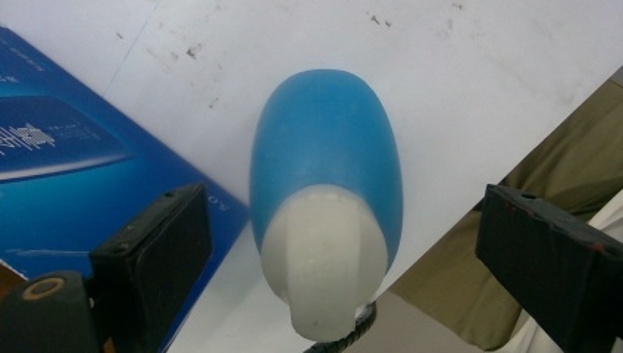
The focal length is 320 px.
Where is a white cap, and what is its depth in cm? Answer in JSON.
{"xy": [323, 246], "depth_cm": 7.1}
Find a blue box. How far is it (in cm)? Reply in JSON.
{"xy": [87, 168], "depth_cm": 17.9}
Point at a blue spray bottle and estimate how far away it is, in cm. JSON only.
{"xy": [328, 184], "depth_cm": 8.5}
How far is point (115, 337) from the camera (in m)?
0.066
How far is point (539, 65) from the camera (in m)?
0.231
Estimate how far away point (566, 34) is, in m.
0.225
